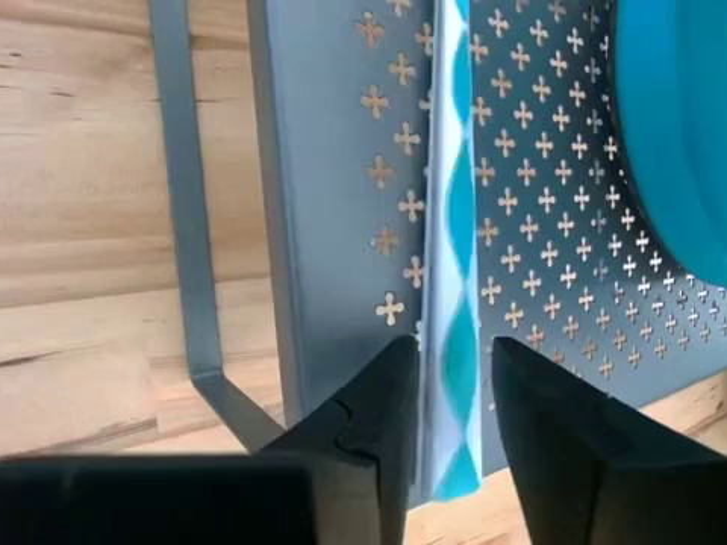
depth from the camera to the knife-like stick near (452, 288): 11.3 cm
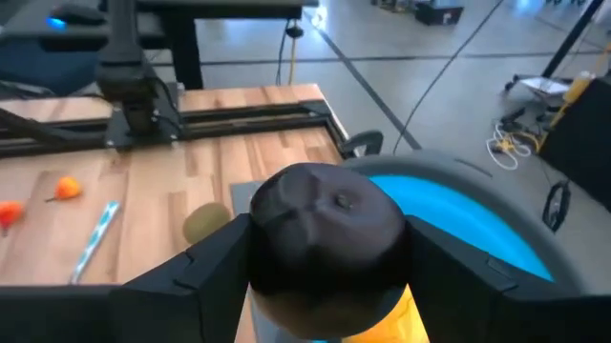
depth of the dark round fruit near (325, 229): 8.8 cm
